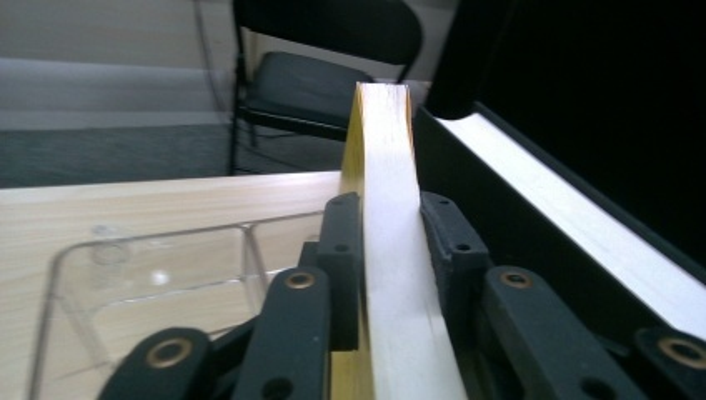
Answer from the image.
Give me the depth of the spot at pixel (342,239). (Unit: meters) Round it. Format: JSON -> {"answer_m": 0.08}
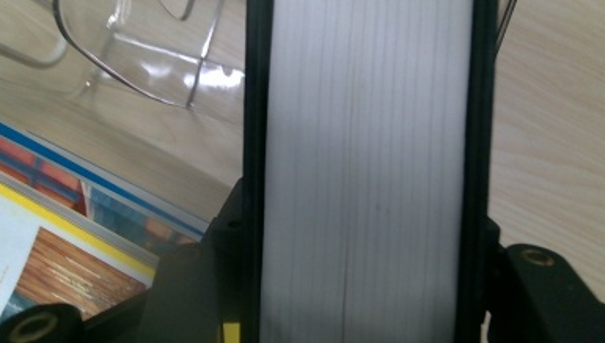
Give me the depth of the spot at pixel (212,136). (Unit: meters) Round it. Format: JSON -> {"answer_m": 0.27}
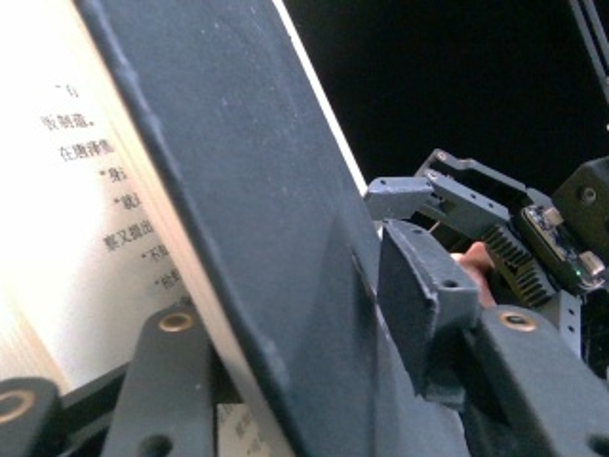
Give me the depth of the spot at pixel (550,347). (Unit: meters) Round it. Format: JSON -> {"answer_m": 0.06}
